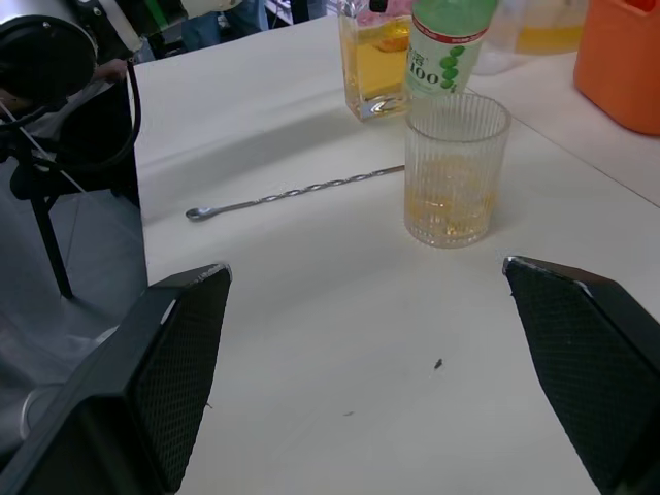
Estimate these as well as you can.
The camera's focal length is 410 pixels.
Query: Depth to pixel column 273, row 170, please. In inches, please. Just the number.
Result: 16.0
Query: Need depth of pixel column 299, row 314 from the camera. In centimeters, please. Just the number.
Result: 28.2
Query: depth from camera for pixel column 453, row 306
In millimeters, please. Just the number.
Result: 273
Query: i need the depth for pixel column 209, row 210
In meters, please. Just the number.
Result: 0.371
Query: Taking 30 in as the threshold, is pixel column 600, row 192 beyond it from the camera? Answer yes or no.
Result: No.
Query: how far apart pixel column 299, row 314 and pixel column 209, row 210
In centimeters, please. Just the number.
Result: 14.9
